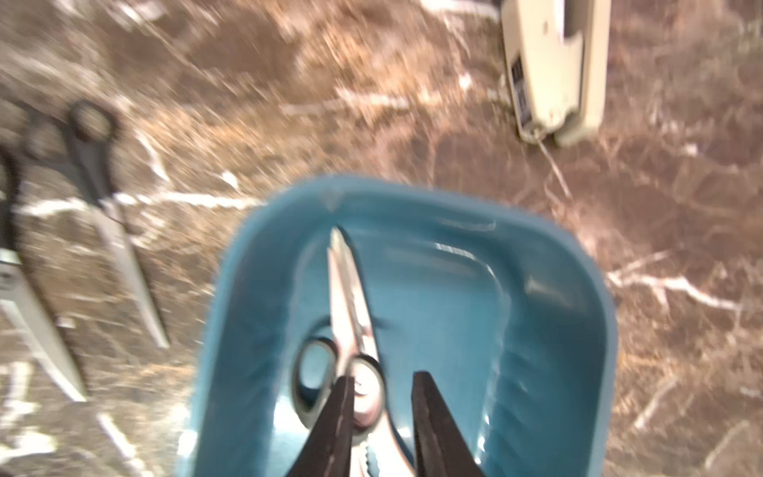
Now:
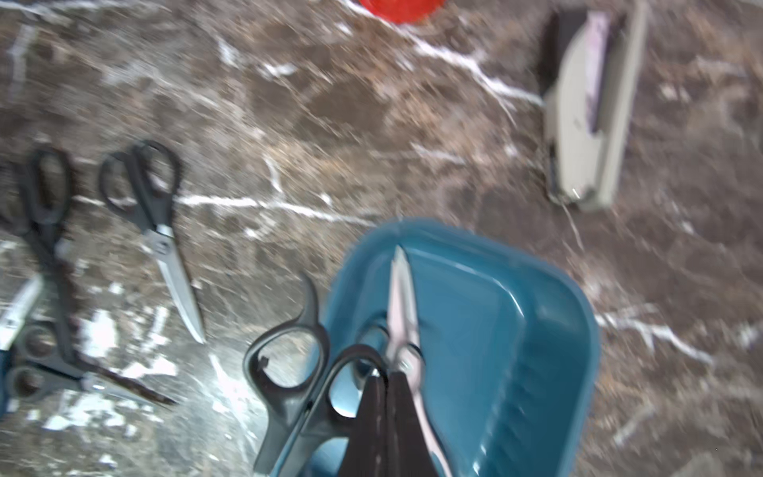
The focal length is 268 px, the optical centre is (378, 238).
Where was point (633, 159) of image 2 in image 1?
[618, 73]
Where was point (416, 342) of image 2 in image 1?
[372, 351]
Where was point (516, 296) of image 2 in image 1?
[495, 268]
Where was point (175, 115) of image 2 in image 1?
[1, 94]
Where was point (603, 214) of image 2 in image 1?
[588, 146]
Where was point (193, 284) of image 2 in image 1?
[61, 323]
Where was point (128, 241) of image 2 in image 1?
out of view
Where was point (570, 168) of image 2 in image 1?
[541, 88]
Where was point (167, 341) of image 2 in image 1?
[35, 408]
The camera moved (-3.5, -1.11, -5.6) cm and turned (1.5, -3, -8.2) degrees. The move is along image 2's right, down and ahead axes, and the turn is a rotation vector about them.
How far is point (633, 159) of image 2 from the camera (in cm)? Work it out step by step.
Same point in image 1: (618, 73)
Lens distortion: small, but non-square pixels can throw off triangulation
Estimated depth ≈ 23.1 cm
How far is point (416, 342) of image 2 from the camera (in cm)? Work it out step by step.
Same point in image 1: (372, 351)
Lens distortion: small
Without the rotation = (372, 351) rotated by (-1.5, 3, 8.2) degrees = (369, 358)
Disparity in x = 369 - 416 = -47 px
Pixels from centre = 369 - 378 = -9 px
Depth = (focal length × move right - pixels from centre × move ahead) / disparity = (268 × (-3.5) - (-9) × (-5.6)) / (-47) = (-938 - 50.4) / (-47) = -988.4 / (-47) = 21.0 cm
